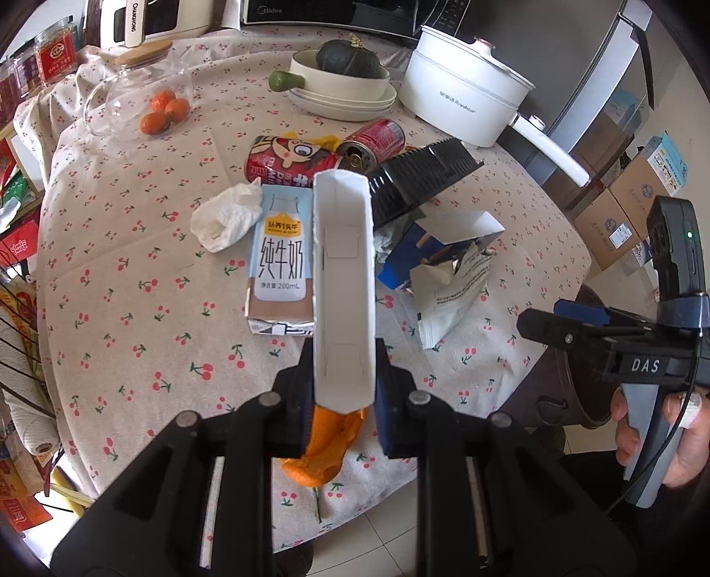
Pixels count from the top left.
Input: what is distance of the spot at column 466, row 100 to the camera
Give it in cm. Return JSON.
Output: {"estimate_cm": 33.6}
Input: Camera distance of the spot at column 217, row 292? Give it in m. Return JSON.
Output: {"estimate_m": 0.198}
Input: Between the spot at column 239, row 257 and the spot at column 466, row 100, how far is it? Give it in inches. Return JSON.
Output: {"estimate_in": 16.1}
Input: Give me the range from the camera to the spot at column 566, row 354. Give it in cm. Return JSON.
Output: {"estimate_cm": 27.1}
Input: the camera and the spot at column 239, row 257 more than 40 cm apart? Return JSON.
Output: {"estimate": false}
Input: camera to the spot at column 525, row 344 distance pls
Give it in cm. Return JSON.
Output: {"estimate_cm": 22.3}
